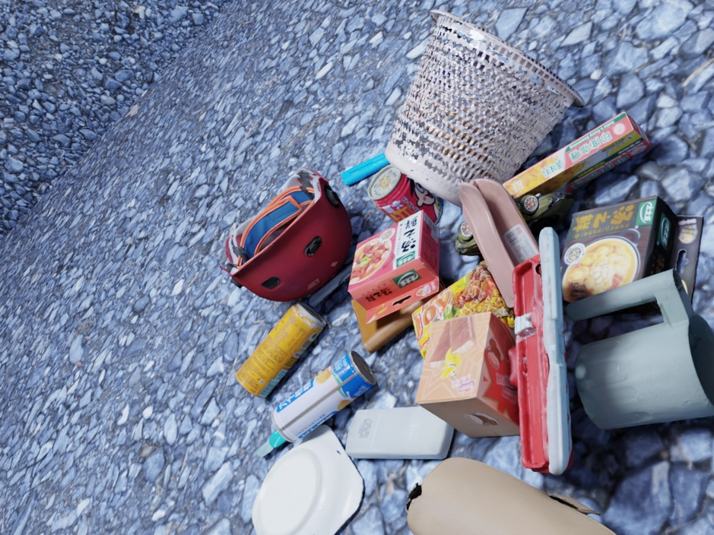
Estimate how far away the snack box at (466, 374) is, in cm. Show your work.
Edge pixels: (472, 314), (471, 437)
Real size ≈ 12.6 cm
Size in pixels = √((472 − 471)² + (437 − 314)²) = 123 px
Focal length ≈ 700 px
Depth = focal length × real size / size in pixels = 700 × 12.6 / 123 = 71.7 cm
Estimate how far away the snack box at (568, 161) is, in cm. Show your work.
Edge pixels: (514, 199), (638, 125)
Real size ≈ 16.6 cm
Size in pixels = √((638 − 514)² + (199 − 125)²) = 144 px
Depth = focal length × real size / size in pixels = 700 × 16.6 / 144 = 80.7 cm
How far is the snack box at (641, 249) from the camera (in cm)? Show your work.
Edge pixels: (562, 249), (699, 249)
Real size ≈ 13.9 cm
Size in pixels = 699 − 562 = 137 px
Depth = focal length × real size / size in pixels = 700 × 13.9 / 137 = 71.0 cm
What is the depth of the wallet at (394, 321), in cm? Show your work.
Edge pixels: (351, 301), (427, 301)
Real size ≈ 10.1 cm
Size in pixels = 427 − 351 = 76 px
Depth = focal length × real size / size in pixels = 700 × 10.1 / 76 = 93.0 cm
